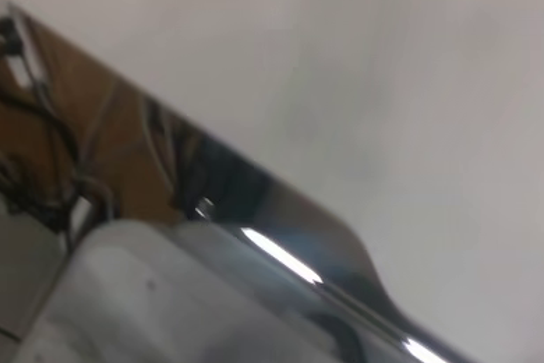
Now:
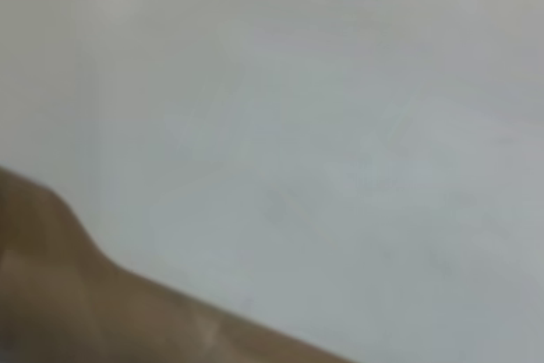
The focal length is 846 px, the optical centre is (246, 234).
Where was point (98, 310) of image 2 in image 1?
hidden
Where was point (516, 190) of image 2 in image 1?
out of view
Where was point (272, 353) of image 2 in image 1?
out of view
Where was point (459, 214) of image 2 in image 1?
out of view
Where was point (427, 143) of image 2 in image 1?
out of view
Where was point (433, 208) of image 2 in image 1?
out of view
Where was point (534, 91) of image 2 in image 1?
out of view
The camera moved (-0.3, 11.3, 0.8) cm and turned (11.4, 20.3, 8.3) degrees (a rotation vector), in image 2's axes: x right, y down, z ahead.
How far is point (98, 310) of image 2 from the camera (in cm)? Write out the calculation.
In image 1: hidden, so can't triangulate
Depth ≈ 150.2 cm
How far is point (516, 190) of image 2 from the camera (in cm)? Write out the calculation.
In image 1: out of view, so can't triangulate
Depth ≈ 42.4 cm
